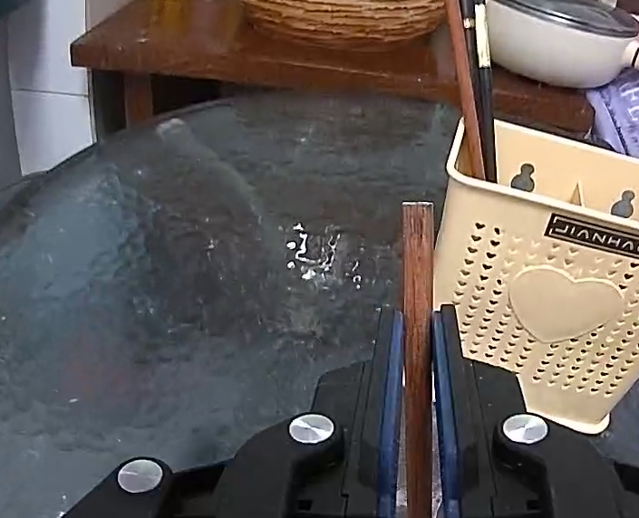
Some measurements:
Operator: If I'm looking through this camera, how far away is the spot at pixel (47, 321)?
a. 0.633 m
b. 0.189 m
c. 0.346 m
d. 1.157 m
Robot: c
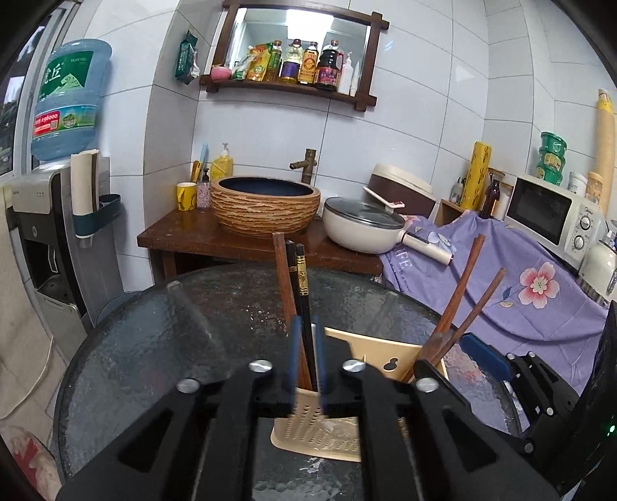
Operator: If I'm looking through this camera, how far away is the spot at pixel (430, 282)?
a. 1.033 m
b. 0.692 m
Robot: b
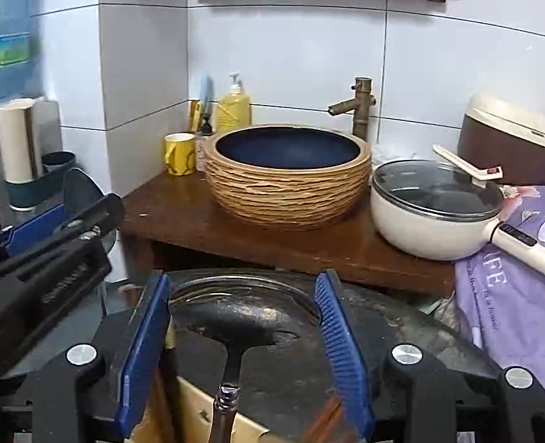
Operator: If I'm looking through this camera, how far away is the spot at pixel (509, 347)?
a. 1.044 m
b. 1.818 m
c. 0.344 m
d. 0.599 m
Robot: d
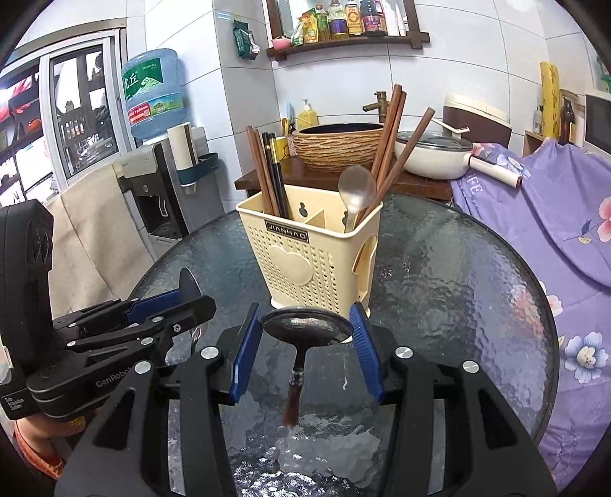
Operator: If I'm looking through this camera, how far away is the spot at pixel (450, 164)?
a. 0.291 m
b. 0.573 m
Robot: b
